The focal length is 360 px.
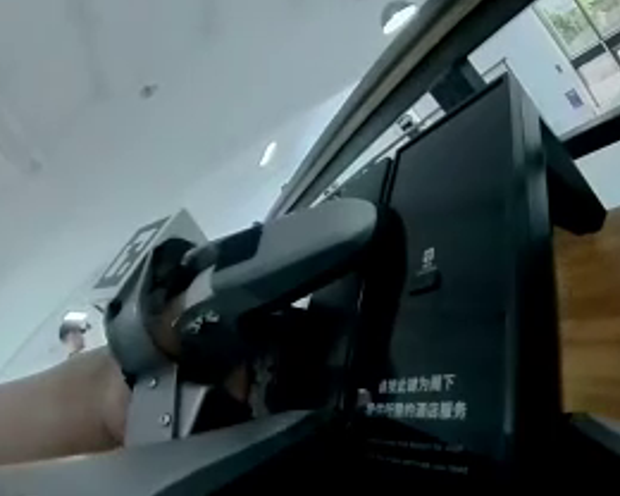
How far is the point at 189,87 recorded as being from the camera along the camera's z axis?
4696mm

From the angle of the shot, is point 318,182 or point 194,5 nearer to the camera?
point 318,182

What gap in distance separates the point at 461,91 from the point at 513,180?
0.501 m

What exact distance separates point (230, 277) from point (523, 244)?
0.388 feet

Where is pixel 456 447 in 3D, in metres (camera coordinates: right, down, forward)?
(0.037, 0.057, 0.088)

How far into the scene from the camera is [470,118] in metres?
0.123

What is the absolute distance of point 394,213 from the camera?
138 mm

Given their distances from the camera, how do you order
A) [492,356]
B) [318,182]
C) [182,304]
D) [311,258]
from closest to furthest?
[492,356] < [311,258] < [182,304] < [318,182]

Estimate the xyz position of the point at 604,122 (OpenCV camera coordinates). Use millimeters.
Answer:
(368, -172, 346)

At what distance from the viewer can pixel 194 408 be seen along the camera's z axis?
6.14 inches

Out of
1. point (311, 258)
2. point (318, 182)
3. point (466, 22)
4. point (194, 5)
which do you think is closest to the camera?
point (311, 258)

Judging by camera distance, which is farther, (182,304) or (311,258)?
(182,304)

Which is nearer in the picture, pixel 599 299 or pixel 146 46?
pixel 599 299

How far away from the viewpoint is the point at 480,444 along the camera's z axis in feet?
0.270

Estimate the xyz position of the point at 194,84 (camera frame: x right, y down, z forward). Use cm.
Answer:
(-158.5, -205.8, 470.6)

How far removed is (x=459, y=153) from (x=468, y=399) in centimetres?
8.6

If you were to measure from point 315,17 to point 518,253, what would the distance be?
5.754m

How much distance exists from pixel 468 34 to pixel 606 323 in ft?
1.374

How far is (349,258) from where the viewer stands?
0.138 m

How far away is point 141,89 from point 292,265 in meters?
5.105

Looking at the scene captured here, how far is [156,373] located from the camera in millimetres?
177

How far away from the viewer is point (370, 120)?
0.692 m

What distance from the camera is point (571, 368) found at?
23.8cm
